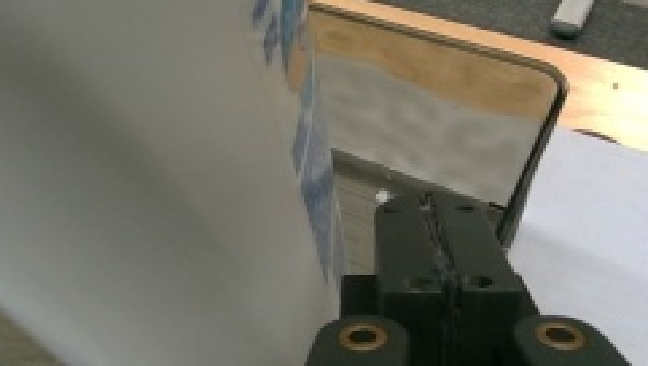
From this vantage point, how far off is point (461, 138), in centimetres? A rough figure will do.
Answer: In this image, the depth of point (461, 138) is roughly 22 cm.
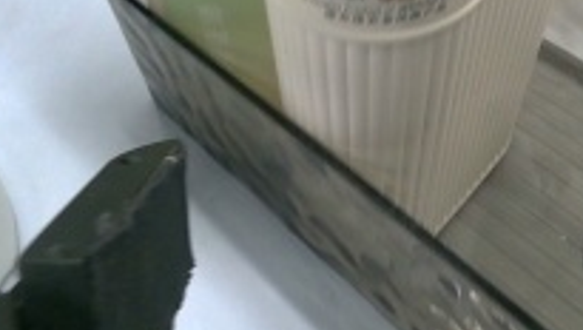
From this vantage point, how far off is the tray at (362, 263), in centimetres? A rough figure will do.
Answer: In this image, the depth of the tray at (362, 263) is roughly 19 cm.
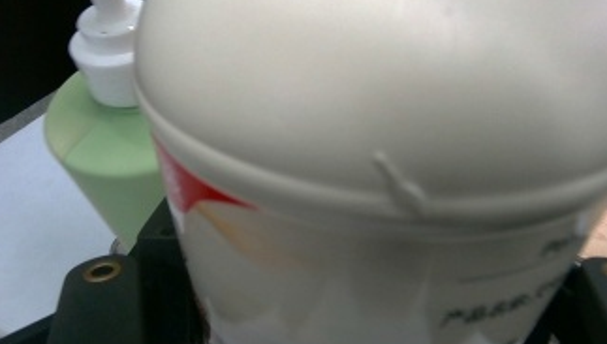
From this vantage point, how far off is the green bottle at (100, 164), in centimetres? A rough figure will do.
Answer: In this image, the depth of the green bottle at (100, 164) is roughly 14 cm.
